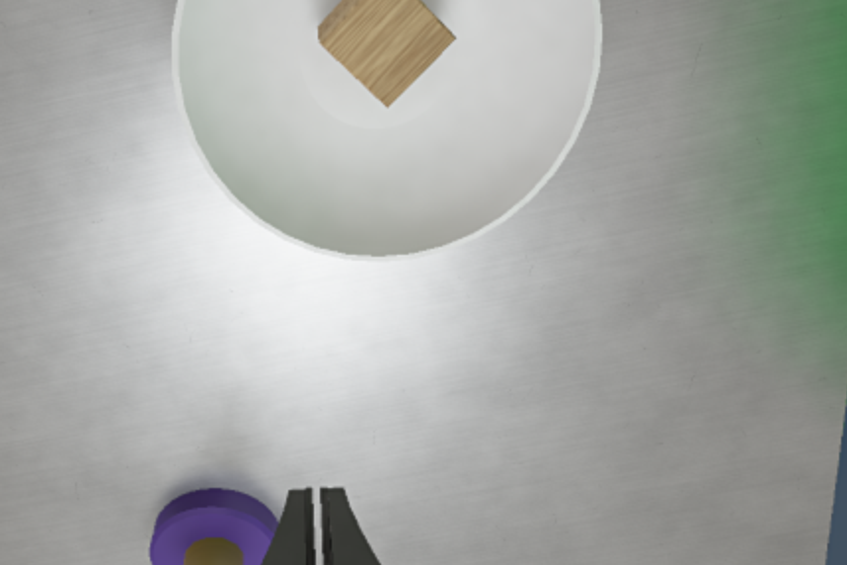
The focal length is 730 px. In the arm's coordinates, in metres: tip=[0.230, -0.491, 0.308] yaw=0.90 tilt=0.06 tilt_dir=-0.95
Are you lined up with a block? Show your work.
Block: pixel (384, 34)
Spot straight below the gripper: (308, 85)
Gap right in the image ≈ 0.034 m
Gap up in the image ≈ 0.032 m
Image right, in the arm's axes = (cos(yaw), sin(yaw)) = (cos(0.90), sin(0.90)) = (0.622, 0.783)
Image up, in the arm's axes = (-sin(yaw), cos(yaw)) = (-0.783, 0.622)
Move = gap right * image right + gap up * image up = 0.034 * (0.622, 0.783) + 0.032 * (-0.783, 0.622) = (-0.004, 0.047) m
Target = tip + move = (0.230, -0.491) + (-0.004, 0.047) = (0.226, -0.444) m
Distance to move = sqrt((-0.004)^2 + 0.047^2) = 0.047 m
Lined up (within 0.02 m)? 0.047 >= 0.02, so no
